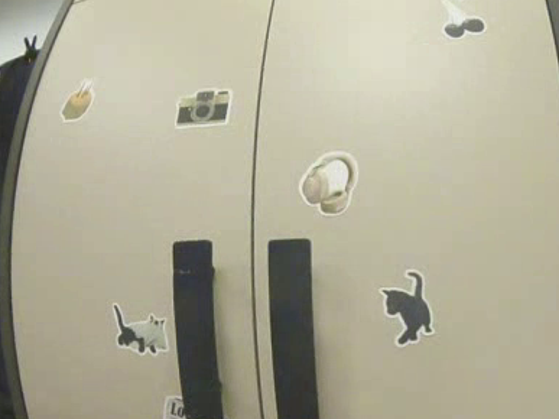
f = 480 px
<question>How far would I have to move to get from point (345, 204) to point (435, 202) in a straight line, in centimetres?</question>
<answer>Roughly 7.0 cm.</answer>
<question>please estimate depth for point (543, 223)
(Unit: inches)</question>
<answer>Around 12.7 in.</answer>
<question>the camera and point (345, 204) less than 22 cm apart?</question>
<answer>No.</answer>
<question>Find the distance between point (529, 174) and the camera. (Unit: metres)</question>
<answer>I'd estimate 0.333 m.</answer>
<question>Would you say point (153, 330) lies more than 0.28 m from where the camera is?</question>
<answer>Yes.</answer>
